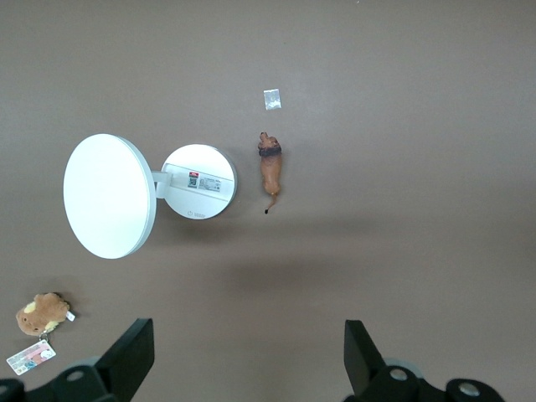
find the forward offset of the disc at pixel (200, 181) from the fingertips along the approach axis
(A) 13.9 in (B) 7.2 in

(A) 13.9 in

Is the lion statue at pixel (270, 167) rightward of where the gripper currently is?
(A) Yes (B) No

(A) Yes

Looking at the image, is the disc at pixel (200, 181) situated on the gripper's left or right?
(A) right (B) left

(B) left

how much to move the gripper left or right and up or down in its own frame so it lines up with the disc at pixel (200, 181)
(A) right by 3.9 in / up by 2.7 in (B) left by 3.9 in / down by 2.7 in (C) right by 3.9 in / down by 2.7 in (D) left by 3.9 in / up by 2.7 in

(D) left by 3.9 in / up by 2.7 in

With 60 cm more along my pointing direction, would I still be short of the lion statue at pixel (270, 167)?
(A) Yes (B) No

(B) No

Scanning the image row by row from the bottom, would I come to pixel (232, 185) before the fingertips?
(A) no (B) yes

(A) no

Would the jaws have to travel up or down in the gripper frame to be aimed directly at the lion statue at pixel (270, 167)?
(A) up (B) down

(A) up

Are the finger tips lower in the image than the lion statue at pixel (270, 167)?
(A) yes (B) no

(A) yes

